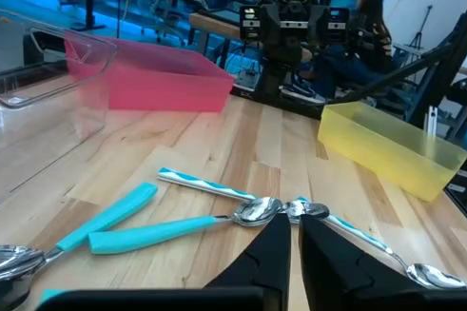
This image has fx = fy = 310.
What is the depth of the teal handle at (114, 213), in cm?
27.7
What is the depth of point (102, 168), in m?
0.34
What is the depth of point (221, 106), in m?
0.58
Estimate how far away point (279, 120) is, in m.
0.64
